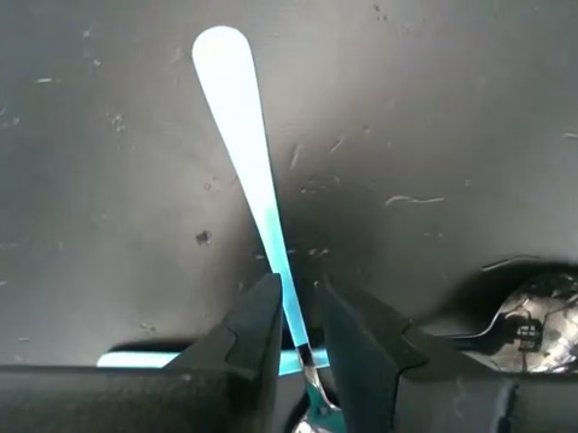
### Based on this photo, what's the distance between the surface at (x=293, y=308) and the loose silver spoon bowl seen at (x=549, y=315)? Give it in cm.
7.9 cm.

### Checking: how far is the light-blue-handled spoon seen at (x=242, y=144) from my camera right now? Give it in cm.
12.3 cm.

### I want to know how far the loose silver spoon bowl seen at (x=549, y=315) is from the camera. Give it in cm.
12.5 cm.

